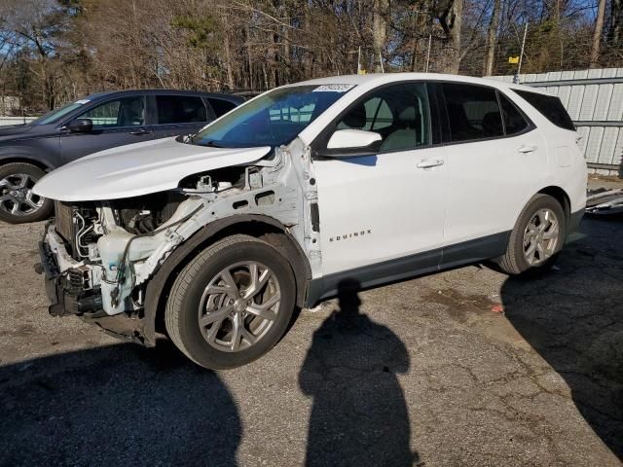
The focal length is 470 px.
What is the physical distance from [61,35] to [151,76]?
12.4m

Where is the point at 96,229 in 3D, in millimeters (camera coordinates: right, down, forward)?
(-1331, -27, 2885)

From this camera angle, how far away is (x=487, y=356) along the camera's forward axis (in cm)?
310

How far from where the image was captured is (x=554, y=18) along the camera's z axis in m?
16.8

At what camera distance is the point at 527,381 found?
282 cm

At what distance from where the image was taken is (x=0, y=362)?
2.98 metres

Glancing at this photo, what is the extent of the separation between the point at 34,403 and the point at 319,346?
5.63 ft

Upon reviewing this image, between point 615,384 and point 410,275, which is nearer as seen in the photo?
point 615,384

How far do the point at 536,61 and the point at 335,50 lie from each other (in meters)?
7.02

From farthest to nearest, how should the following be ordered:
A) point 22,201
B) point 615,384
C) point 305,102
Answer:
point 22,201 → point 305,102 → point 615,384

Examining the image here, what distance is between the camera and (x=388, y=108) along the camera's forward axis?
3.47 metres

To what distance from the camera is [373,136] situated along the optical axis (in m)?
2.93

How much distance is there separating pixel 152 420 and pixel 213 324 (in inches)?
24.1

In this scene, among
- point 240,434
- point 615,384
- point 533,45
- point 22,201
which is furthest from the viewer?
point 533,45

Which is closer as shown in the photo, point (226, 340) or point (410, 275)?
point (226, 340)

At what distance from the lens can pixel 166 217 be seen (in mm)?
2916

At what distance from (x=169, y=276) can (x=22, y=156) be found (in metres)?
4.71

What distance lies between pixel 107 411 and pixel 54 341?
1013mm

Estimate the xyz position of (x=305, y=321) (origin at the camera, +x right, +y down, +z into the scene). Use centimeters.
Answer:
(-5, 67, 356)

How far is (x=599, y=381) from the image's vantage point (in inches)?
111

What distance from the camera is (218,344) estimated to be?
283 cm

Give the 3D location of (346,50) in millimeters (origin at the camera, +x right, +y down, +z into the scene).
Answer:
(1211, -6429, 16297)

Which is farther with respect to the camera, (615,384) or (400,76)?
(400,76)
